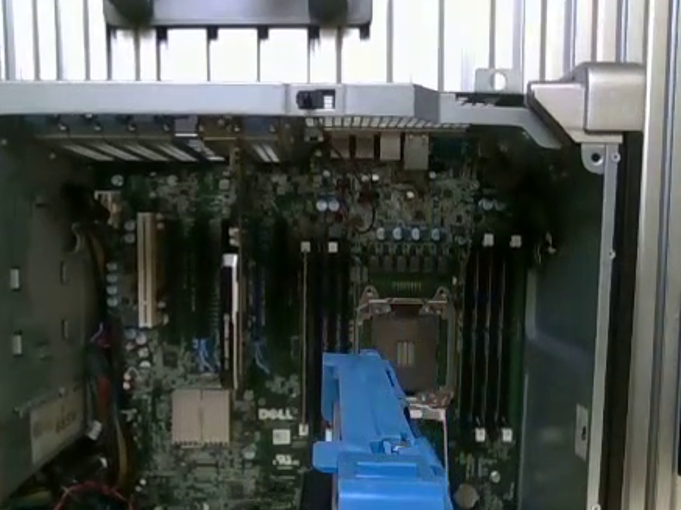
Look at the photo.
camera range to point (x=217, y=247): 47.6 cm
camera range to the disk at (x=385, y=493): 11.2 cm
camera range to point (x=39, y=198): 38.3 cm
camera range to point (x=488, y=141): 45.1 cm
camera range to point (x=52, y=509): 42.1 cm
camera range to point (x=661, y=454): 51.9 cm
